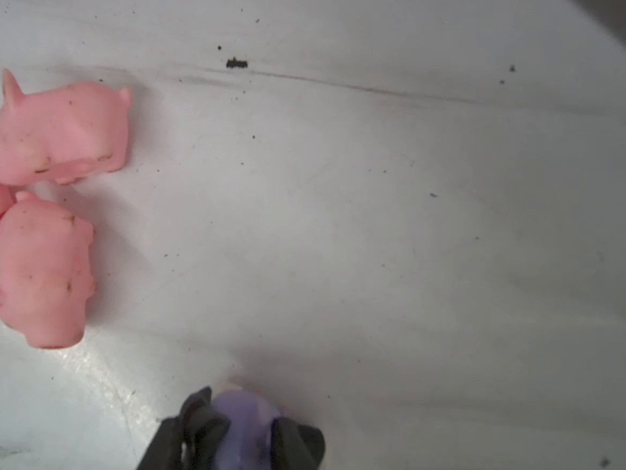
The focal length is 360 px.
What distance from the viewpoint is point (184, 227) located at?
0.127m

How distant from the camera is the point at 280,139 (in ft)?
0.447

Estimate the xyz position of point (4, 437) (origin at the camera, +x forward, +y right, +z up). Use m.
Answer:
(0.111, -0.113, -0.071)

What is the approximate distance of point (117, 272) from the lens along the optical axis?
0.399ft

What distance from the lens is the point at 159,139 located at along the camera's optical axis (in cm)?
12.6

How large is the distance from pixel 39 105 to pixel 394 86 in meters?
0.124

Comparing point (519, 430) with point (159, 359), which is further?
point (519, 430)

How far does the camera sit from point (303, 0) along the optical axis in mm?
140

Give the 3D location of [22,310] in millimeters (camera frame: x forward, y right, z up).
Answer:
(89, -85, -21)

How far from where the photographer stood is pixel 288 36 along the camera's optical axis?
138 mm

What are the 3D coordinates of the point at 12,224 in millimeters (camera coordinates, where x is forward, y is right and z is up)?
(91, -91, 3)

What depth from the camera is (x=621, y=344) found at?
16.1cm

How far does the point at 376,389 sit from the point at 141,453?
3.50 inches

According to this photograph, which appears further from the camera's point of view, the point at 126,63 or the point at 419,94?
the point at 419,94

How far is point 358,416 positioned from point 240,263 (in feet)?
0.220

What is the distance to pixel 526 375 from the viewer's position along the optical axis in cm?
15.3

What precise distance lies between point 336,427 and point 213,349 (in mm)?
52

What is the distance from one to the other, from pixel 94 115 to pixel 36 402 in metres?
0.101

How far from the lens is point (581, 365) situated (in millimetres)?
157

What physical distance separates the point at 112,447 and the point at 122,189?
90mm

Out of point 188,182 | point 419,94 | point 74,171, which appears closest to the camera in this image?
point 74,171

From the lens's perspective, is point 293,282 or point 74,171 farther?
point 293,282

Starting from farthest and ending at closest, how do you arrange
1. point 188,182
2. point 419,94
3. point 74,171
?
point 419,94 → point 188,182 → point 74,171
